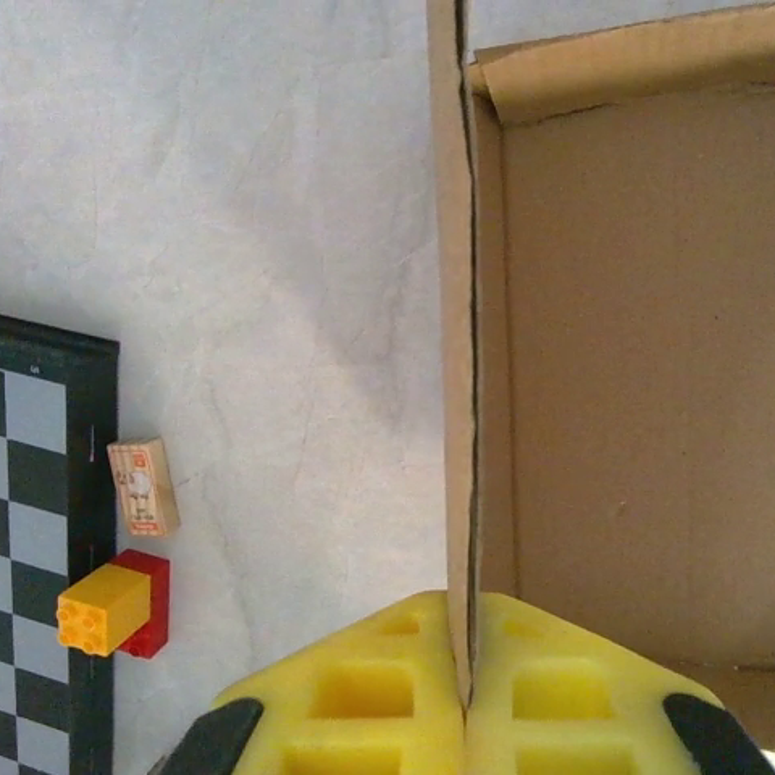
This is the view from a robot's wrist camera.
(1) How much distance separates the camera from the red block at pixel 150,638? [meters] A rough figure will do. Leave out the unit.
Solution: 0.40
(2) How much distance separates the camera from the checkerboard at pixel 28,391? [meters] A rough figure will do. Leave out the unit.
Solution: 0.35
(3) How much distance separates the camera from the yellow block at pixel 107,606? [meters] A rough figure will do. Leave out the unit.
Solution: 0.36
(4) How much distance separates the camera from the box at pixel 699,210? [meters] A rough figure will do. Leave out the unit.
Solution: 0.28
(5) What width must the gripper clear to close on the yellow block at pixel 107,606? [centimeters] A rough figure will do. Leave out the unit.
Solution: 5
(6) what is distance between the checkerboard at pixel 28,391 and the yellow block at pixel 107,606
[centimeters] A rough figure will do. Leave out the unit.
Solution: 13
